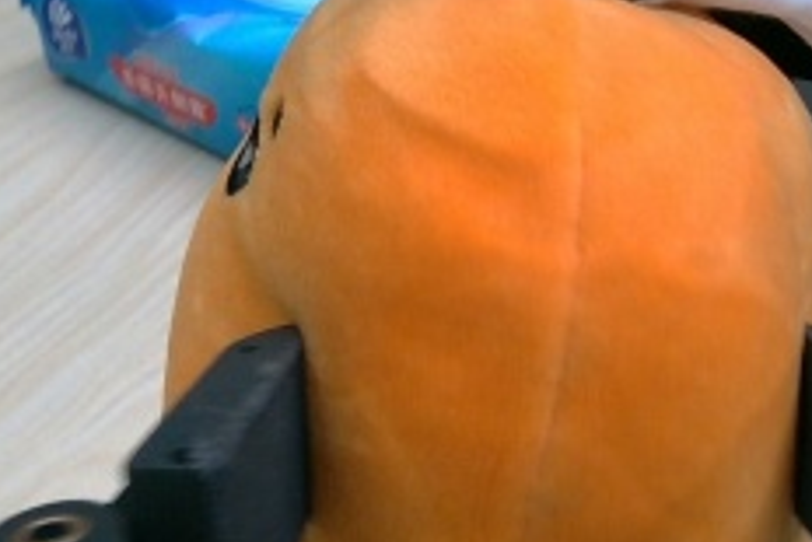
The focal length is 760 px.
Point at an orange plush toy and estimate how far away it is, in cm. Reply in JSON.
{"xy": [512, 361], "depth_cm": 7.5}
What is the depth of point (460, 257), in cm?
7.4
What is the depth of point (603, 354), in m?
0.075
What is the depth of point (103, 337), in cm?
22.5
